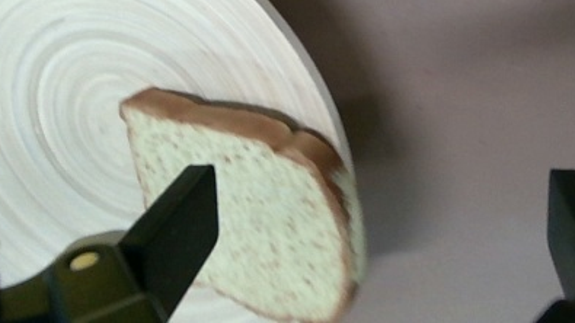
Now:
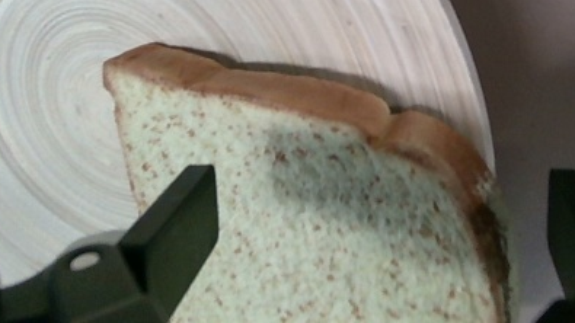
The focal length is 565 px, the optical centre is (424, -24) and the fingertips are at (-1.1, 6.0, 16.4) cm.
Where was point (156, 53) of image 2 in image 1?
[152, 95]
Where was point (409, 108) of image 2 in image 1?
[302, 129]
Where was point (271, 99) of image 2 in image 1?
[220, 126]
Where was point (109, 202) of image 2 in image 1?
[124, 190]
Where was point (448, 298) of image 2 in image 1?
[319, 237]
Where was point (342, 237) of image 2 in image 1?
[263, 205]
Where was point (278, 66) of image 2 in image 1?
[229, 103]
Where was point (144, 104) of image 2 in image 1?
[145, 127]
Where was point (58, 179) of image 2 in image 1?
[88, 175]
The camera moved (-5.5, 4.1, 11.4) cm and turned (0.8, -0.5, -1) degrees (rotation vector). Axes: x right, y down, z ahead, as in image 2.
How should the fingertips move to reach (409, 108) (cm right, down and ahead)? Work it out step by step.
Same point in image 1: (302, 129)
Lens distortion: small
Without the rotation = (302, 129) rotated by (-0.8, 0.5, 1) degrees = (304, 135)
Shift in x = 304 - 409 = -105 px
Pixels from centre = 304 - 424 = -120 px
Depth = (focal length × move right - pixels from centre × move ahead) / shift = (565 × (-5.5) - (-120) × 11.4) / (-105) = (-3107.5 - (-1368)) / (-105) = -1739.5 / (-105) = 16.6 cm
Right of the camera = (x - centre x) × depth / focal length = (409 - 424) × 16.6 / 565 = -0.4 cm
Down from the camera = (y - centre y) × depth / focal length = (108 - (-24)) × 16.6 / 565 = 3.9 cm
From the fingertips = (right, down, depth) - fingertips = (-0.4, 3.9, 16.6) - (-1.1, 6.0, 16.4) = (0.7, -2.1, 0.2) cm
Would closing now pinch that exact spot? no
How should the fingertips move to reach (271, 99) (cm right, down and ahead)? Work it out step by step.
Same point in image 1: (220, 126)
Lens distortion: small
Without the rotation = (220, 126) rotated by (-0.8, 0.5, 1) degrees = (222, 130)
Shift in x = 222 - 271 = -49 px
Pixels from centre = 222 - 424 = -202 px
Depth = (focal length × move right - pixels from centre × move ahead) / shift = (565 × (-5.5) - (-202) × 11.4) / (-49) = (-3107.5 - (-2302.8)) / (-49) = -804.7 / (-49) = 16.4 cm
Right of the camera = (x - centre x) × depth / focal length = (271 - 424) × 16.4 / 565 = -4.4 cm
Down from the camera = (y - centre y) × depth / focal length = (99 - (-24)) × 16.4 / 565 = 3.6 cm
From the fingertips = (right, down, depth) - fingertips = (-4.4, 3.6, 16.4) - (-1.1, 6.0, 16.4) = (-3.3, -2.4, 0.0) cm
Would closing now pinch that exact spot? no
